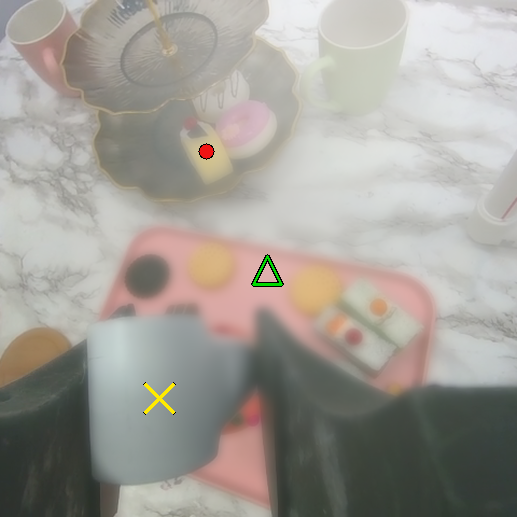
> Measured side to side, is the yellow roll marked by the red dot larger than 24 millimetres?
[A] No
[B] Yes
B
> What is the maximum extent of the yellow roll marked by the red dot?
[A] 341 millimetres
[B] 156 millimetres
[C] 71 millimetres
C
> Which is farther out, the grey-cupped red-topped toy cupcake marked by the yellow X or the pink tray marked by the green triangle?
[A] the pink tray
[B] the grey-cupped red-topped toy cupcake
A
